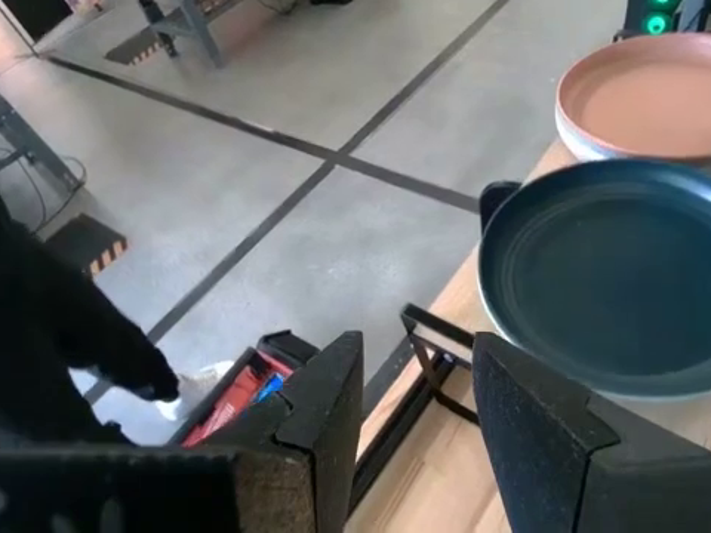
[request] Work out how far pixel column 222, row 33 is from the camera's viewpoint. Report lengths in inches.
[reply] 144.0 inches.
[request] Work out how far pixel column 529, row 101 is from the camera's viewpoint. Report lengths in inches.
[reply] 87.7 inches.
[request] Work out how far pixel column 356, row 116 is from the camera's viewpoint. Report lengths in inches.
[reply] 98.8 inches.
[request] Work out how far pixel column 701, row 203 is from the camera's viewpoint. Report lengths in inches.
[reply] 13.2 inches.
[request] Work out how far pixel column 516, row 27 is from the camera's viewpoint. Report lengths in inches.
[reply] 106.1 inches.
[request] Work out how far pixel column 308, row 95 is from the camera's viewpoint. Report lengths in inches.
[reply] 108.9 inches.
